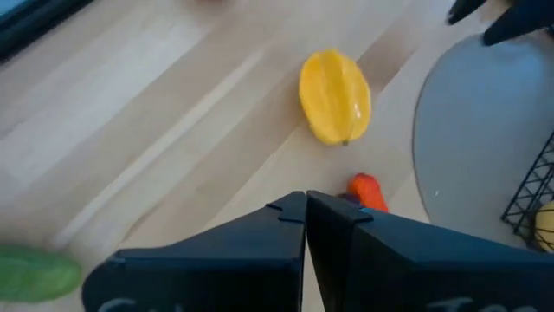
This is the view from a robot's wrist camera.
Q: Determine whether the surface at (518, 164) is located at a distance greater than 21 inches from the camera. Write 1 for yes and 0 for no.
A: 0
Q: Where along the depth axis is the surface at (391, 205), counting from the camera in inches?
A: 13.1
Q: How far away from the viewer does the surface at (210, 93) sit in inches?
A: 11.9
